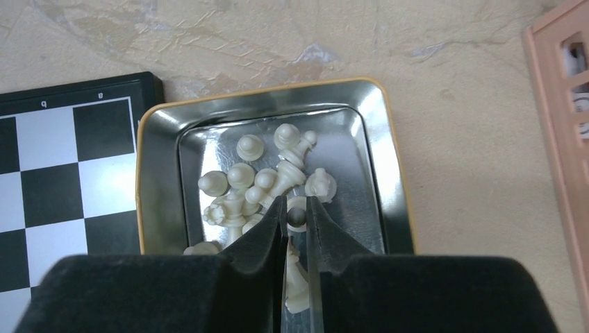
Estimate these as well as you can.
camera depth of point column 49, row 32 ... 19.0 centimeters
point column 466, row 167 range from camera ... 18.6 centimeters
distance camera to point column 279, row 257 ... 8.0 centimeters
